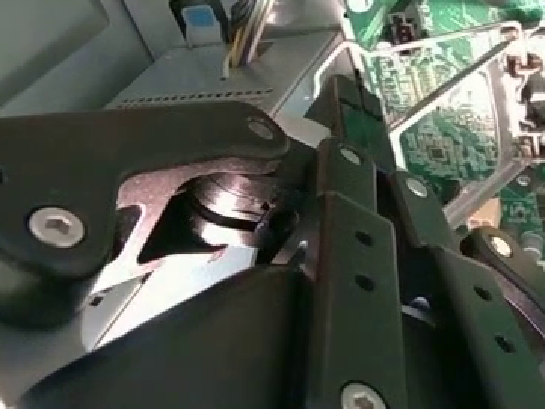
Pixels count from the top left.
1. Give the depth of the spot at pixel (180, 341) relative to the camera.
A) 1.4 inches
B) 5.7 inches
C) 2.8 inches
C)
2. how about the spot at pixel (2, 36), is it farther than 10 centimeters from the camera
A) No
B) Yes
B)
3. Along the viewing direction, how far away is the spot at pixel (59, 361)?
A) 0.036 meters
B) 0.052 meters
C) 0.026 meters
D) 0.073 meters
D)
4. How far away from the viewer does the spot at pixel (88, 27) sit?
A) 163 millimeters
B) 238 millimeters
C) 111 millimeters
B)
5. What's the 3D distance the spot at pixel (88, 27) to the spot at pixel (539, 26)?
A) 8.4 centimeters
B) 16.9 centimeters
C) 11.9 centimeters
B)
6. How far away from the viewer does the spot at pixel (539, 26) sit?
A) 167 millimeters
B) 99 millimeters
A)
